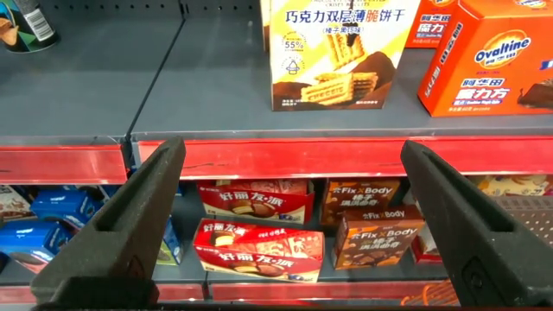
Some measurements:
how far away is the surface at (227, 77) from the camera in this shot
[millimeters] A rough figure will do. Tell me briefly. -> Estimated at 351 mm.
does the surface at (424, 109) exceed 470 mm in distance from the camera -> no
I need to know which is nearer the camera, the surface at (454, 186) or the surface at (284, 49). Tell me briefly. -> That's the surface at (454, 186).
distance from camera to the surface at (104, 178)? [millimeters] A rough figure will do. Tell me briefly. -> Approximately 286 mm.
Is the surface at (492, 228) further back in the scene than the surface at (390, 149)? -> no
